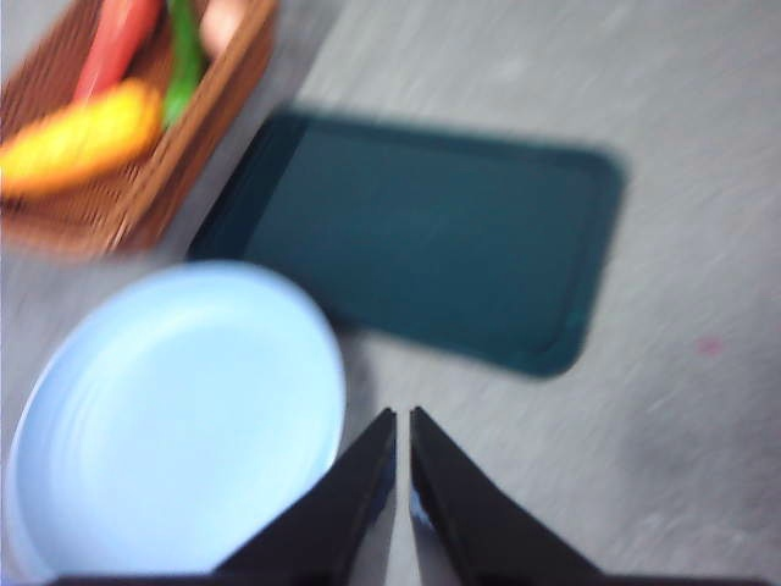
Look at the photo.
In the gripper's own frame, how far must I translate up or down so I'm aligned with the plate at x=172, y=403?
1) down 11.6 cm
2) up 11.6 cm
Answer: 1)
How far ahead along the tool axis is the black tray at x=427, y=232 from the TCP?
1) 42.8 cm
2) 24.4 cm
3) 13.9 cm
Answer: 2)
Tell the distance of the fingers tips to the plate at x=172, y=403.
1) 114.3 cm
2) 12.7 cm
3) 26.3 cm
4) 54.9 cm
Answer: 3)
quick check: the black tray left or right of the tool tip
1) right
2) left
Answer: 1)
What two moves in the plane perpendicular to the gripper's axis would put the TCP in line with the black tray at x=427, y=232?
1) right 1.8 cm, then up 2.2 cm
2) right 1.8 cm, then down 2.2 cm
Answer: 2)
